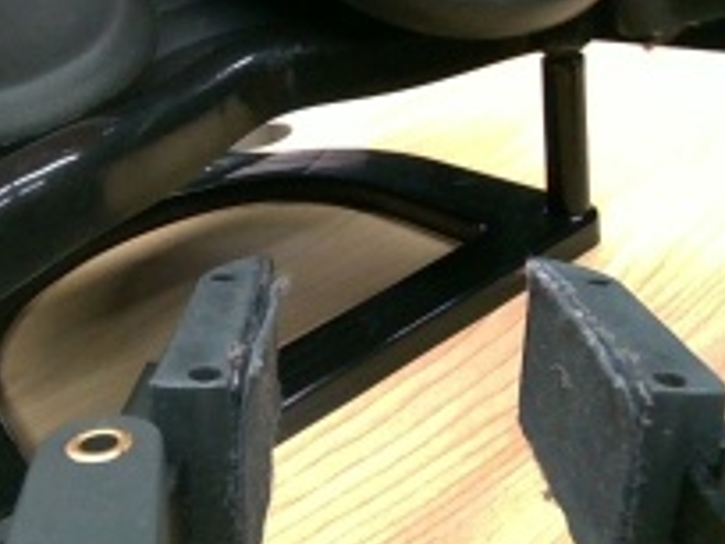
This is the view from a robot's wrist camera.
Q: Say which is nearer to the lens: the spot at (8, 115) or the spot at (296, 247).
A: The spot at (8, 115) sits closer.
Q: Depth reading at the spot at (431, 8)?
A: 19.9 centimeters.
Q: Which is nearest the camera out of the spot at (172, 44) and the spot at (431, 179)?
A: Going with the spot at (172, 44).
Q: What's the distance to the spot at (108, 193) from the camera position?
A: 17.2 centimeters or so.
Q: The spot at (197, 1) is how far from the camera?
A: About 22.6 centimeters.
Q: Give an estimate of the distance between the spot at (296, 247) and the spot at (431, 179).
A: Estimated: 7.2 centimeters.
